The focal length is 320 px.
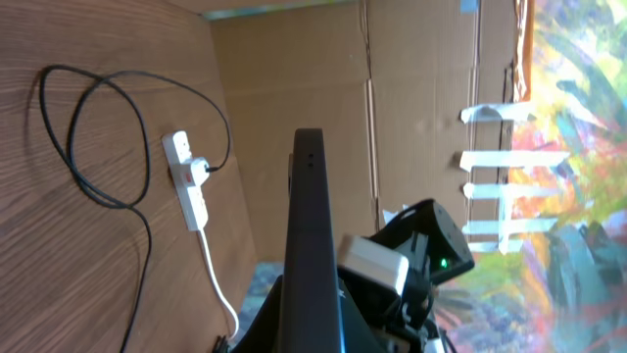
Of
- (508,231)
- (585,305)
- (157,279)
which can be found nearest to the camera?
(157,279)

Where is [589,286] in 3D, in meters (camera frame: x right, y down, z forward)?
(1.006, 0.401, 1.154)

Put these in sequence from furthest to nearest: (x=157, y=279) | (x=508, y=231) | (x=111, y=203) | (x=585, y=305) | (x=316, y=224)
(x=585, y=305) → (x=508, y=231) → (x=157, y=279) → (x=111, y=203) → (x=316, y=224)

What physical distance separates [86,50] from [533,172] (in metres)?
1.184

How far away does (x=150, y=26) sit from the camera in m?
0.606

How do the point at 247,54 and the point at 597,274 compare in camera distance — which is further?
the point at 597,274

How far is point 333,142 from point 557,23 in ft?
2.315

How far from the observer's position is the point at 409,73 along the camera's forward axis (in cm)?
92.3

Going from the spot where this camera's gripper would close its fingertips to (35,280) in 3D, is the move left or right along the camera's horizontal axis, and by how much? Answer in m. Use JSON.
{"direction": "left", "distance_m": 0.294}

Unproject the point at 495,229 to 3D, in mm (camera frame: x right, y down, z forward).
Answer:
(620, 181, 1085)

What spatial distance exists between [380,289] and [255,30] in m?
0.897

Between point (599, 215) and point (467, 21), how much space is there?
79.7 cm

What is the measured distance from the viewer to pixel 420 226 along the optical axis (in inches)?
10.60

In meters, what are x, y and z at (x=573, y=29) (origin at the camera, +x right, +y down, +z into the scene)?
(0.723, -0.410, 0.879)

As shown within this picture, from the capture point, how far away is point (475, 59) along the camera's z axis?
2.958 feet

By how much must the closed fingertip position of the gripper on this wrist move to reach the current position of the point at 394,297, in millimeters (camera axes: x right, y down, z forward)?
(49, 38, 95)

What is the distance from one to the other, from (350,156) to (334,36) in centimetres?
35.7

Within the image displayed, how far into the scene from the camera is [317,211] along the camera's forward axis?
9.1cm

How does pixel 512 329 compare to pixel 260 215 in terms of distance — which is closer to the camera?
pixel 260 215

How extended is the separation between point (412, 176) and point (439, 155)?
103 millimetres

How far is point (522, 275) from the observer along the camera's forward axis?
1.144 meters

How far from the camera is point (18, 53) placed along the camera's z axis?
1.122 feet

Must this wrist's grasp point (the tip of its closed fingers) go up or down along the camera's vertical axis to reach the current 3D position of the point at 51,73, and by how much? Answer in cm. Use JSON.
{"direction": "up", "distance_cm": 15.9}

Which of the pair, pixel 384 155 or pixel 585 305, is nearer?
pixel 384 155

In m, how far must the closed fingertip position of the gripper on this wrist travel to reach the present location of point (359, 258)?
0.102

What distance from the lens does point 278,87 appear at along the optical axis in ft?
3.160

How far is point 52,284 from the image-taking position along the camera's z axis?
352mm
